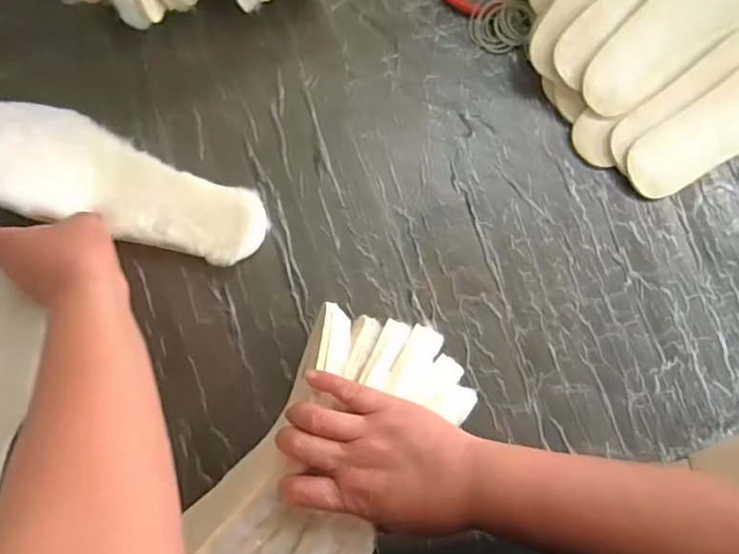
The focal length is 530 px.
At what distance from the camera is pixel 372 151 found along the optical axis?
1.696ft

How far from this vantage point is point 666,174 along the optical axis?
51.0 cm

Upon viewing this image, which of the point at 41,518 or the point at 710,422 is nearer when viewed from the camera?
the point at 41,518

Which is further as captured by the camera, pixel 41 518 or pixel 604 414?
pixel 604 414

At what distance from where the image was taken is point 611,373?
19.39 inches

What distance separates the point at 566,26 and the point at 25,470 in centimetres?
53.1

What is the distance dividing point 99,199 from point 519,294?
1.256 feet

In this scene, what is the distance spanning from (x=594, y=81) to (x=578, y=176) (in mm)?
90

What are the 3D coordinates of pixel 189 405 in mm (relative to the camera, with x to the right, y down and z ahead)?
(-155, 111, 480)

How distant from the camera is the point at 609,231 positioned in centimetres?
51.1

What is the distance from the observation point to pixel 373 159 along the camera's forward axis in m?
0.52

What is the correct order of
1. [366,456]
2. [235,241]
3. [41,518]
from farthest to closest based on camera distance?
[235,241] → [366,456] → [41,518]

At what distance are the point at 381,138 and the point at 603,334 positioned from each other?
11.24 inches

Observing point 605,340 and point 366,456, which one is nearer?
point 366,456

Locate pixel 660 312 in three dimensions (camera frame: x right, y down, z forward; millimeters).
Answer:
(284, 34, 501)

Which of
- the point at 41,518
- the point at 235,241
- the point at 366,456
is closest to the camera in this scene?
the point at 41,518

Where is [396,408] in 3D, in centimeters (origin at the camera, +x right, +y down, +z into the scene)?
(2.0, 9.1, 37.5)

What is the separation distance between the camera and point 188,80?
1.691 ft

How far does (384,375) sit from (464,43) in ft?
1.14

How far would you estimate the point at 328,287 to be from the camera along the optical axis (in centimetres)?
49.9

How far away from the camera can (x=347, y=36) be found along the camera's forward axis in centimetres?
52.9

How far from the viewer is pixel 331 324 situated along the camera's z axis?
42.2 cm

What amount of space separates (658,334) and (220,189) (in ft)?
1.42
